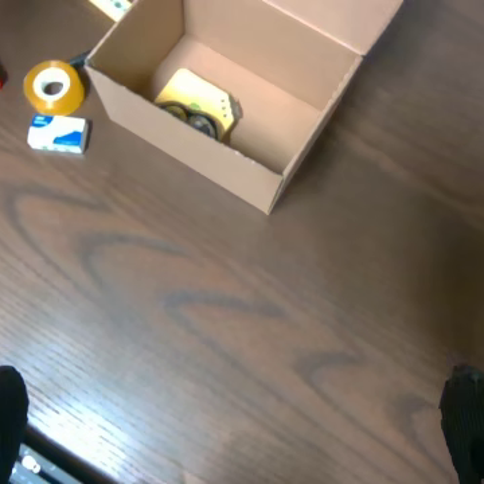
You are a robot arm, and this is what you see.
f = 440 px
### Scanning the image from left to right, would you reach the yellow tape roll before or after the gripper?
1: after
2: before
2: before

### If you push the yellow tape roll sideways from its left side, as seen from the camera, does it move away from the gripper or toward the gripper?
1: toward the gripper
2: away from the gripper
1: toward the gripper

